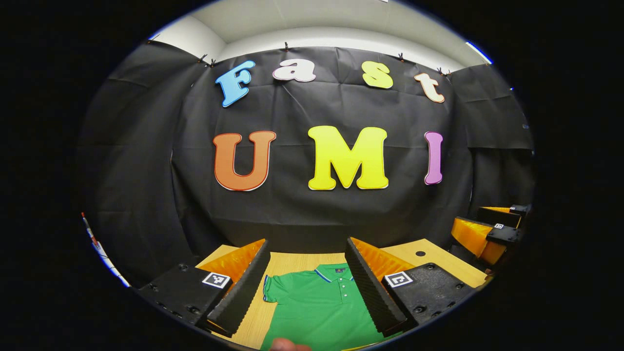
As for pixel column 313, row 100 and pixel column 324, row 287, the farther away is pixel column 313, row 100.
From the lens, pixel column 345, row 76 is about 60.0 cm away.
In camera coordinates, pixel column 404, row 86 has a depth of 60.2 cm.
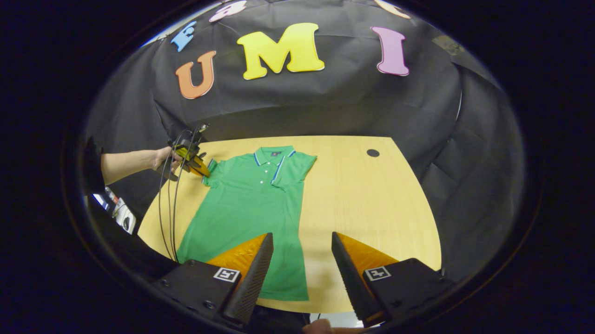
As for pixel column 362, row 234 and pixel column 254, row 90, the farther away is pixel column 254, row 90.
From the lens, pixel column 311, row 201 is about 41.3 cm away.
In camera coordinates, pixel column 318, row 91 has a depth of 52.3 cm.
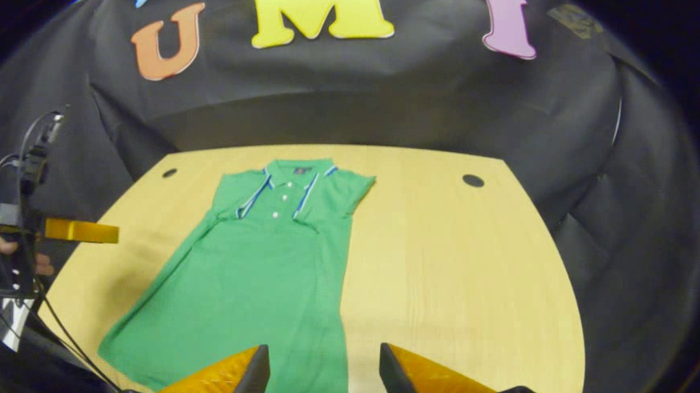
As for pixel column 252, row 119 and pixel column 239, row 178, the farther away is pixel column 252, row 119.
From the lens, pixel column 276, row 275 is about 34.1 cm away.
In camera coordinates, pixel column 297, row 362 has a depth of 23.2 cm.
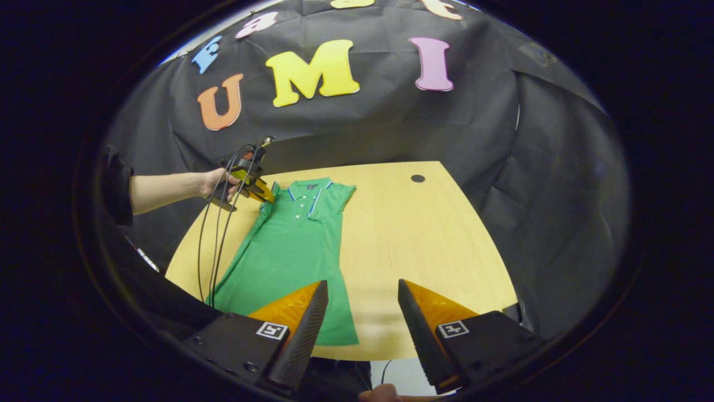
As for pixel column 491, row 278 and pixel column 333, row 147, the farther away is pixel column 333, row 147.
From the lens, pixel column 277, row 207 is about 58.4 cm away.
In camera coordinates, pixel column 280, row 286 has a depth of 34.2 cm.
